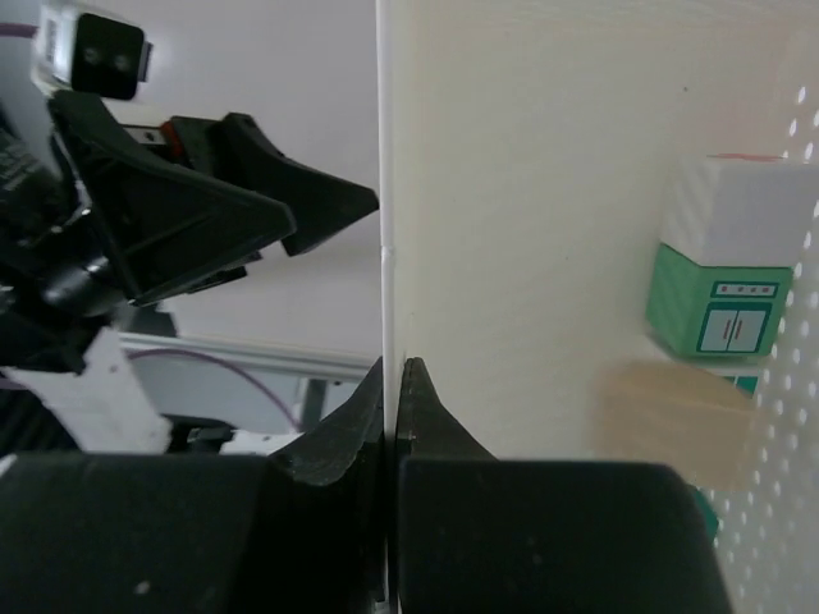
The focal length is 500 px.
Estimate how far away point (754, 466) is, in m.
0.19
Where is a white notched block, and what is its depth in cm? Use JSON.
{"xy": [737, 211], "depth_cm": 16.3}
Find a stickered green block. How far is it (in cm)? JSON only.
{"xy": [707, 310], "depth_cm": 17.2}
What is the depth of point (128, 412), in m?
0.44
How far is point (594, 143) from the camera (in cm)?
16.8
